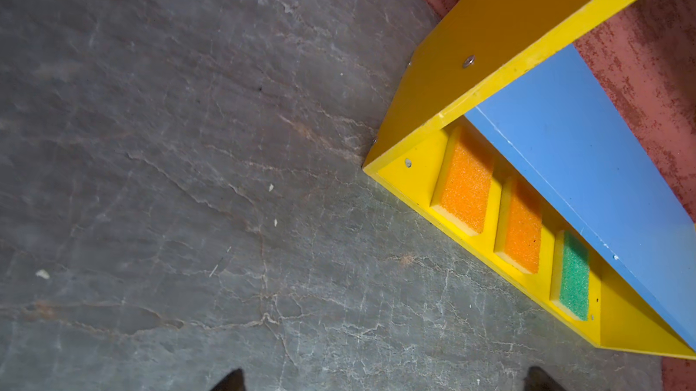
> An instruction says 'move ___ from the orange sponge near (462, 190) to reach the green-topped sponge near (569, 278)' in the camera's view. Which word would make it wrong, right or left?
left
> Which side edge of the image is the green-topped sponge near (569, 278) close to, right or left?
right
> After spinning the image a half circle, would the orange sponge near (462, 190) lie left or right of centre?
left
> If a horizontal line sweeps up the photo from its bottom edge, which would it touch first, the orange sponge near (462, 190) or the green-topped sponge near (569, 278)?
the green-topped sponge
